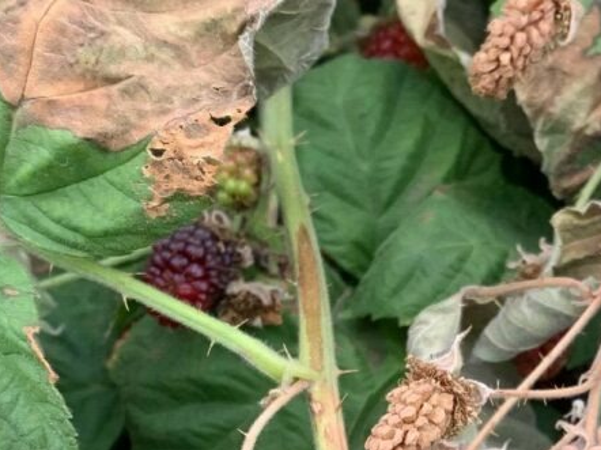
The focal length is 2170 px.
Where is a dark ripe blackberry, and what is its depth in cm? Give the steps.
Location: (193, 267)
Endpoints: (150, 286), (233, 246)
Span in pixels = √((233 − 150)² + (286 − 246)²) = 92 px
Actual span ≈ 2.0 cm
Distance = focal length × actual span ÷ span in pixels = 2170 × 2.0 ÷ 92 = 47.2 cm
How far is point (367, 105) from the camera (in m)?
0.498
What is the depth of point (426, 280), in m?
0.471
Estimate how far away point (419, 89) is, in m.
0.502
